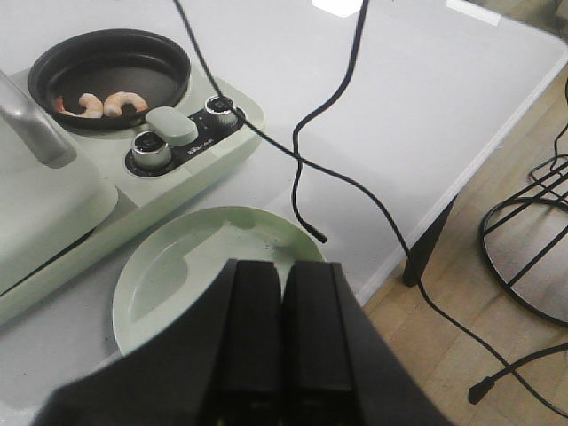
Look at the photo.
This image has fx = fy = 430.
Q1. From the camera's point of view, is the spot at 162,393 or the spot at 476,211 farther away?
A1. spot at 476,211

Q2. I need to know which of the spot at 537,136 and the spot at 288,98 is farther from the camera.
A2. spot at 537,136

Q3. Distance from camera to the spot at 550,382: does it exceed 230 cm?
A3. no

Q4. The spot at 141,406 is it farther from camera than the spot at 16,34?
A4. no

